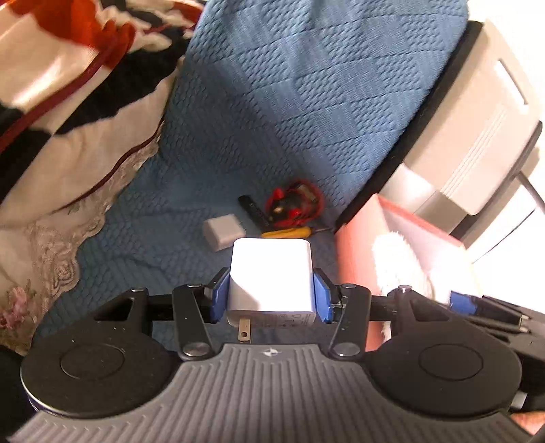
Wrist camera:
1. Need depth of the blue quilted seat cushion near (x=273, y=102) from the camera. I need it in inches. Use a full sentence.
The range from the camera to the blue quilted seat cushion near (x=273, y=102) is 13.9 inches.
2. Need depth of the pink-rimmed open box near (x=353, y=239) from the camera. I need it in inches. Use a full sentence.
The range from the camera to the pink-rimmed open box near (x=353, y=239) is 16.3 inches.
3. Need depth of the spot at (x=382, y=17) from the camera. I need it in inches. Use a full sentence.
The range from the camera to the spot at (x=382, y=17) is 10.0 inches.
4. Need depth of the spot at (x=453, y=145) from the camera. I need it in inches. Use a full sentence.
The range from the camera to the spot at (x=453, y=145) is 14.1 inches.
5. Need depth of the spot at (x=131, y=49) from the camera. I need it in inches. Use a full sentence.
The range from the camera to the spot at (x=131, y=49) is 9.6 inches.
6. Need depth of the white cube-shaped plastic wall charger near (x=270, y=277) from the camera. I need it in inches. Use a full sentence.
The range from the camera to the white cube-shaped plastic wall charger near (x=270, y=277) is 5.2 inches.
